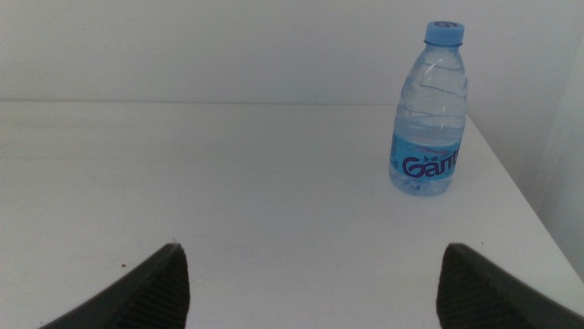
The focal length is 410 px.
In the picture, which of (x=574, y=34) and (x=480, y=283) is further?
(x=574, y=34)

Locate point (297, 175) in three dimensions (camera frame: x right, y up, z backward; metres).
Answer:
(0.013, -0.010, -0.464)

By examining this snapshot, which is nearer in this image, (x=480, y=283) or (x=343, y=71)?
(x=480, y=283)

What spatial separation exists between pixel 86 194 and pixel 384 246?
0.31 metres

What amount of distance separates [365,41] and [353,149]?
0.17 meters

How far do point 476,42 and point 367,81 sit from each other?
0.15m

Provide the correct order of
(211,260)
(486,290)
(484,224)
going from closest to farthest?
(486,290) < (211,260) < (484,224)

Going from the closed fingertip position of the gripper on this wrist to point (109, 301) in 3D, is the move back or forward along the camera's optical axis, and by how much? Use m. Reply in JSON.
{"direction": "back", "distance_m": 0.034}

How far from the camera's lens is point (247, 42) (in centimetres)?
58.8

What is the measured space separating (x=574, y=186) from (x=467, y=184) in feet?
0.69

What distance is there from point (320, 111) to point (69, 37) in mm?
379

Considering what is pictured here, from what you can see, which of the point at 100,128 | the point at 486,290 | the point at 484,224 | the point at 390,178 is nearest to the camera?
the point at 486,290

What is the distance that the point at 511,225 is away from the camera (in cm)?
39.0

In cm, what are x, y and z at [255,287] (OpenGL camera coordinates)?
(-2.4, -9.5, -32.4)

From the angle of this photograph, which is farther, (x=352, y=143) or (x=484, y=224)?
(x=352, y=143)

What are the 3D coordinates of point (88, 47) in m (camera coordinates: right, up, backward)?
(-0.287, 0.174, -0.603)

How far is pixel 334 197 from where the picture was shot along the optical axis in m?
0.43

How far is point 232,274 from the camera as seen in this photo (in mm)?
336

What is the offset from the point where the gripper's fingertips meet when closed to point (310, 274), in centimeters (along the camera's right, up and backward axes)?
(1.3, -5.6, -21.7)

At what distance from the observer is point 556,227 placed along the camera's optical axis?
58.9 cm

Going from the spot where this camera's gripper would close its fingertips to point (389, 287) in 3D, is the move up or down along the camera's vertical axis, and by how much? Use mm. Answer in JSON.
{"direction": "down", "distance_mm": 62}

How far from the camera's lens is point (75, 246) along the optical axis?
365 mm

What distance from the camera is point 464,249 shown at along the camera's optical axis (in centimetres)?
11.1

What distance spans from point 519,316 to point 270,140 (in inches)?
18.46

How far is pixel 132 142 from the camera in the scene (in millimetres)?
534

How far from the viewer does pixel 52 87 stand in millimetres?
641

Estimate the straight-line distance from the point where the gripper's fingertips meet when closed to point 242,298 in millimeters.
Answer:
212
